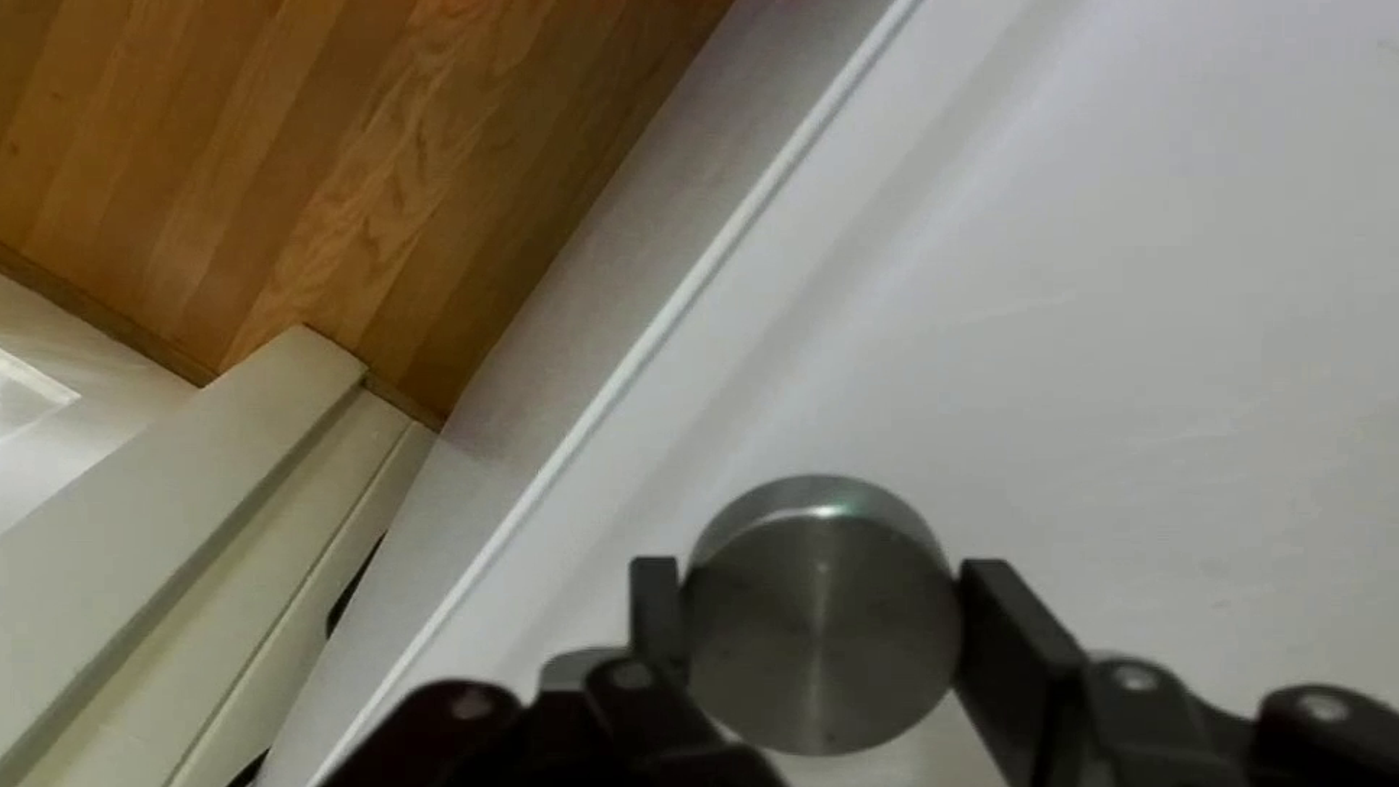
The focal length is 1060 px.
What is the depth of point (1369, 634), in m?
0.182
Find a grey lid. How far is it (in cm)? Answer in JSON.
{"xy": [823, 657], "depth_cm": 16.4}
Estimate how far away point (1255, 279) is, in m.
0.160
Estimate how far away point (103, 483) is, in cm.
67.3
